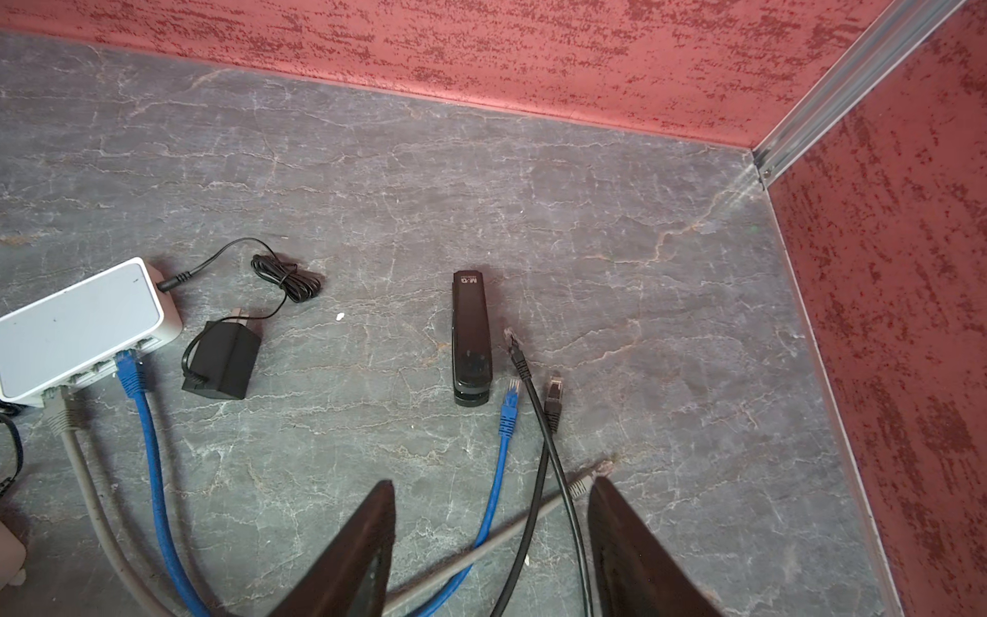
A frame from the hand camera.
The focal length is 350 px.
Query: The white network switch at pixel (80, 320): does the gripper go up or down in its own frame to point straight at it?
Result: Down.
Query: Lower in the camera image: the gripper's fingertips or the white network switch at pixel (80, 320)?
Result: The gripper's fingertips.
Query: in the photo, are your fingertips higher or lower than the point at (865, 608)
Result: Higher.
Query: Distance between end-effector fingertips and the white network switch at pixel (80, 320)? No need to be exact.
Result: 35 centimeters.
